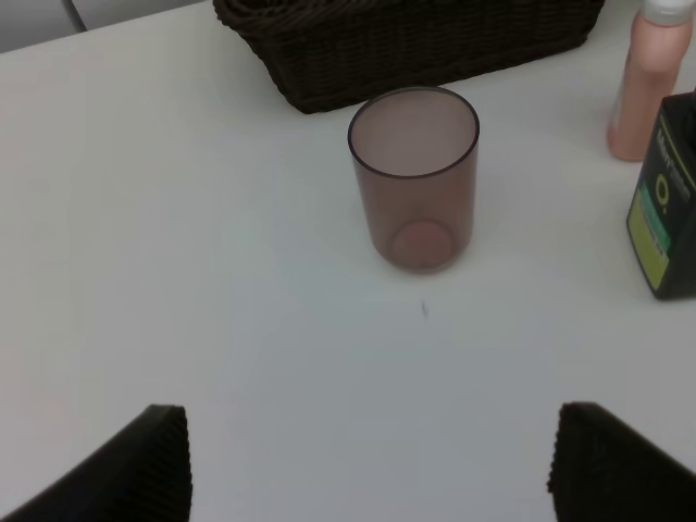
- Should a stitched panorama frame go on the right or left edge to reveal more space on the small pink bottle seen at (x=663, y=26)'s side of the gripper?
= right
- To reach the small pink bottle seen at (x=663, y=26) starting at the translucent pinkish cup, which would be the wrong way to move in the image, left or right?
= left
